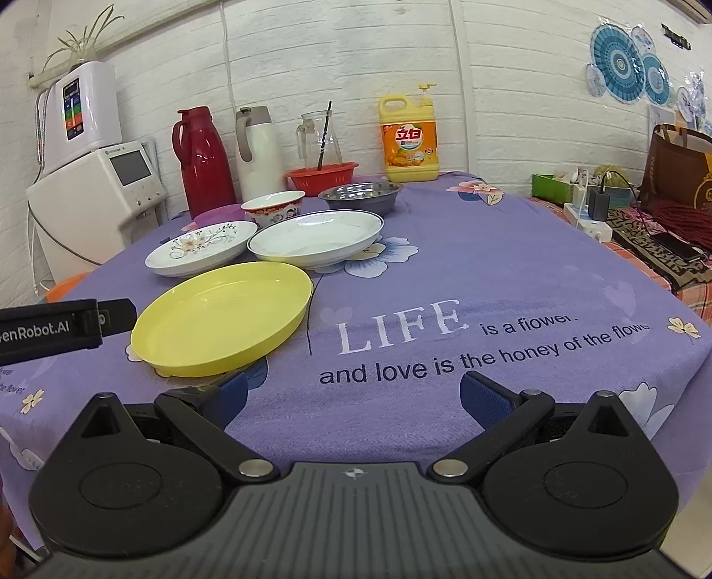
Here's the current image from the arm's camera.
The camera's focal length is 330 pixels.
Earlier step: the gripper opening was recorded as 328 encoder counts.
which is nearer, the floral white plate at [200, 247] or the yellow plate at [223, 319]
yellow plate
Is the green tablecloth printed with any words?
The tablecloth is purple rather than green, and it is printed with words about life and love.
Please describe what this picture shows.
A robotic gripper faces a cloth-covered table holding plates, bowls, two tall flasks, a glass jug and a yellow bottle, with a white brick wall behind.
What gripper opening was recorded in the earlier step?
The recorded gripper opening was 328 encoder counts.
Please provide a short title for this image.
Gripper Before a Table of Dishes
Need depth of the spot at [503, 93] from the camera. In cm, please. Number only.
81.8
